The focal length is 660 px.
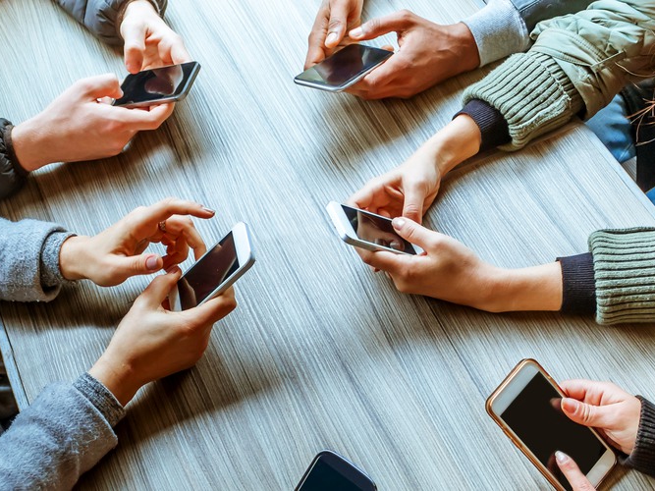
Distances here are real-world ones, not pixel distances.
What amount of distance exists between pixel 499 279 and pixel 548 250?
3.8 inches

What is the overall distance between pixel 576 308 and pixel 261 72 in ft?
1.96

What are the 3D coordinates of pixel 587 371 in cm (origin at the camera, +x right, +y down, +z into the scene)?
(31, 15, 78)

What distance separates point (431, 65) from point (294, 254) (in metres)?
0.37

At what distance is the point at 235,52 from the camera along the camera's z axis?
3.56 ft

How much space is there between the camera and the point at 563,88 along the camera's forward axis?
94 centimetres

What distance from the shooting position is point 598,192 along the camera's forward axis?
885 millimetres

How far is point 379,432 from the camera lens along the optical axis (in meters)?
0.76

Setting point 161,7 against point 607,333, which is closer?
point 607,333

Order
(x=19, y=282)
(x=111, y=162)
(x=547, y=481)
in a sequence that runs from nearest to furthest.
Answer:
(x=547, y=481)
(x=19, y=282)
(x=111, y=162)

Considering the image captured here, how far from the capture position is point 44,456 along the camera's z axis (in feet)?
2.43

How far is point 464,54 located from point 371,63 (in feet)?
0.50

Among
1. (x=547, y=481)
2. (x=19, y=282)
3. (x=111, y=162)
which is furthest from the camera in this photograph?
(x=111, y=162)

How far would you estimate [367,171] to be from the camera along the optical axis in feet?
3.12

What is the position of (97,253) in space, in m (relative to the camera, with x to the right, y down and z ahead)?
(-0.30, 0.01, 0.85)

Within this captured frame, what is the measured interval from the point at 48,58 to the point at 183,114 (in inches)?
11.2

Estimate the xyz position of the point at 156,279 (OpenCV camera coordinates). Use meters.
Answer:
(-0.22, 0.04, 0.85)

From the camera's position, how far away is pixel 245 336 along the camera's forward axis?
0.84 meters

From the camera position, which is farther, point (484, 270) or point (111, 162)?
point (111, 162)

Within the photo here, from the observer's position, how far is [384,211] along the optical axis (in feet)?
3.06

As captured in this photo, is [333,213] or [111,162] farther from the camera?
[111,162]

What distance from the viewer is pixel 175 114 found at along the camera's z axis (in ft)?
3.39

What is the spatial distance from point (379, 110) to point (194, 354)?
47 centimetres
